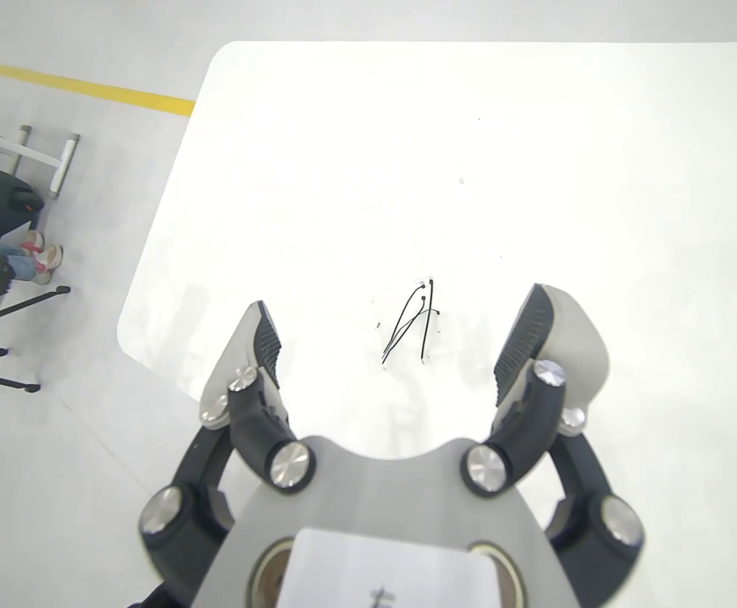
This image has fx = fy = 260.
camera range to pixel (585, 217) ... 26.8 centimetres
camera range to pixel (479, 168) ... 30.6 centimetres
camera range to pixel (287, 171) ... 39.3 centimetres
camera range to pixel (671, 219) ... 24.6 centimetres
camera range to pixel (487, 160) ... 30.5 centimetres
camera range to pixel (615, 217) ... 26.0 centimetres
